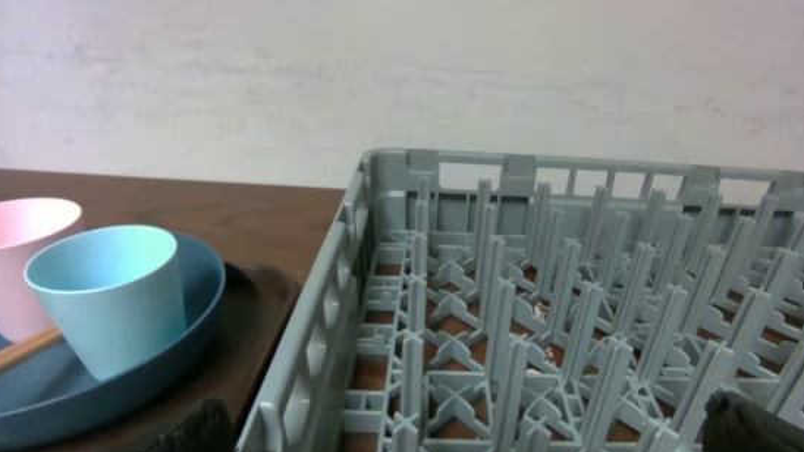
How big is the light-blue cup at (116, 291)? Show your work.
Actual span ≈ 9.1 cm
Edge pixels: (87, 232), (150, 358)
Apparent span = √((150 - 87)² + (358 - 232)²) = 141 px
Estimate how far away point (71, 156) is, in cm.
59.2
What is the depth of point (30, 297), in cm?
30.4
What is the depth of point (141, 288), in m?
0.27
